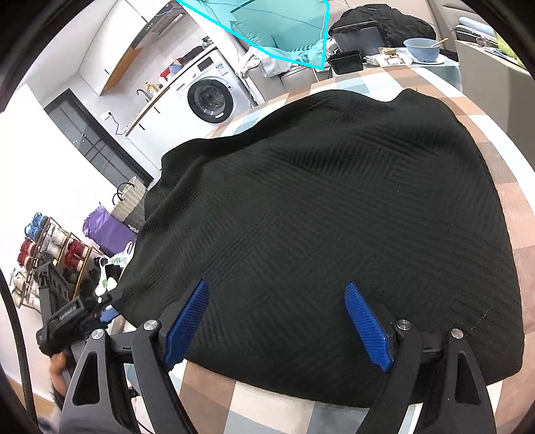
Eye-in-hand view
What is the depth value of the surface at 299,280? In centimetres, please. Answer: 14.1 centimetres
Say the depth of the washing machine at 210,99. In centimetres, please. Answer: 172.3 centimetres
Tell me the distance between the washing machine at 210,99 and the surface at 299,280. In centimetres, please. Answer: 219.9 centimetres
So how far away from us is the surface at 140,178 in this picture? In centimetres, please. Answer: 260.2 centimetres
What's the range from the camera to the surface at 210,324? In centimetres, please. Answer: 15.1 centimetres
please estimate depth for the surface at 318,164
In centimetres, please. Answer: 20.0 centimetres
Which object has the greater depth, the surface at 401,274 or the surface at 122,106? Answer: The surface at 122,106
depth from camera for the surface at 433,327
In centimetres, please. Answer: 8.1 centimetres
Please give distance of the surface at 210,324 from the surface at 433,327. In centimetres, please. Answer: 16.2 centimetres
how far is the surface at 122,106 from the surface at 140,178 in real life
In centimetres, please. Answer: 128.8 centimetres
